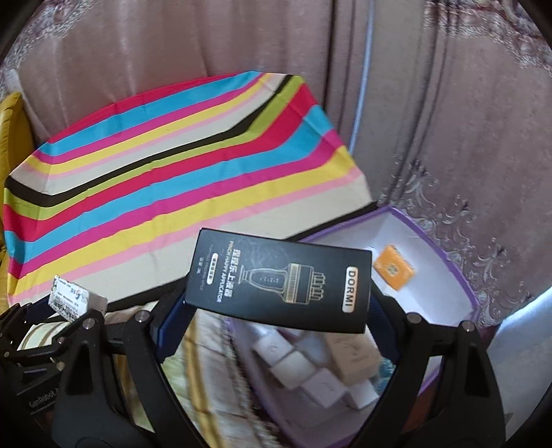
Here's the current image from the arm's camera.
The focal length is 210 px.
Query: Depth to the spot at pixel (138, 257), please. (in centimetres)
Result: The camera is 25.2 centimetres from the spot at pixel (138, 257).
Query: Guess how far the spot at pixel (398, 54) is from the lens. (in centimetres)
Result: The spot at pixel (398, 54) sits about 51.1 centimetres away.
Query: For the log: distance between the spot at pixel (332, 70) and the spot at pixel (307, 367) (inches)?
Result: Estimated: 27.4 inches.
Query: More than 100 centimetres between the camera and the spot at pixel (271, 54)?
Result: no
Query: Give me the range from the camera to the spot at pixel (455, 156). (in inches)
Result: It's 23.6 inches away.
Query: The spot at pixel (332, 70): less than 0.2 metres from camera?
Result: no
